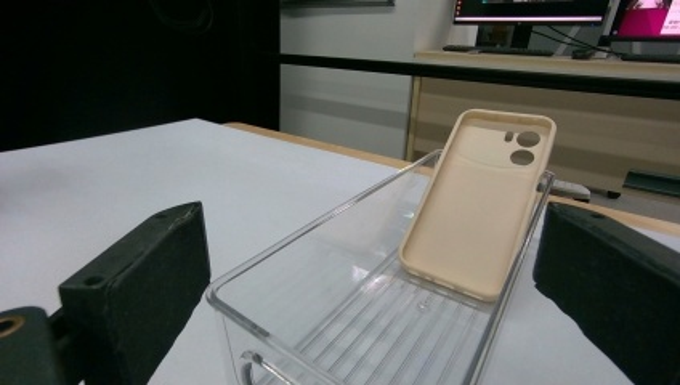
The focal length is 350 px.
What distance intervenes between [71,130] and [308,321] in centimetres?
140.4

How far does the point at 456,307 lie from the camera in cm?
23.2

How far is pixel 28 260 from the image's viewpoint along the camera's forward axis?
0.265 metres

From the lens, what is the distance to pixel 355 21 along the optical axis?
151.7cm

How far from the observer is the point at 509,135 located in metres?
0.307

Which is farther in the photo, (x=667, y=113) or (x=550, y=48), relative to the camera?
(x=550, y=48)

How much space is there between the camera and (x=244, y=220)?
336 mm

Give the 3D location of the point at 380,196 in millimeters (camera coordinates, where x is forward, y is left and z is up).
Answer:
(248, -30, -3)

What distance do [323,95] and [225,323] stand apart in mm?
1723

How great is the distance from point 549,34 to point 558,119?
1.977 ft

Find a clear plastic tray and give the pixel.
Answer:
(321,265)

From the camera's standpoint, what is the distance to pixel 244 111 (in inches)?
64.57

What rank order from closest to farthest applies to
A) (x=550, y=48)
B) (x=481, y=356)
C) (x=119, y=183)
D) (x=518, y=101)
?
(x=481, y=356) → (x=119, y=183) → (x=518, y=101) → (x=550, y=48)

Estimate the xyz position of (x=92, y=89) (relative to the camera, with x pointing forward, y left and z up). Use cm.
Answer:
(124.8, 89.2, 37.1)

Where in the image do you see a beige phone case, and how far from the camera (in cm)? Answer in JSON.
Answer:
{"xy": [478, 202], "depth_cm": 27.4}

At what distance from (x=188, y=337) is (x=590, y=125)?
1.398 metres

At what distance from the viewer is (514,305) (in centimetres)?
23.7

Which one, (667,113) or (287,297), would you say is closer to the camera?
(287,297)

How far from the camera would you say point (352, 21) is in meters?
1.526
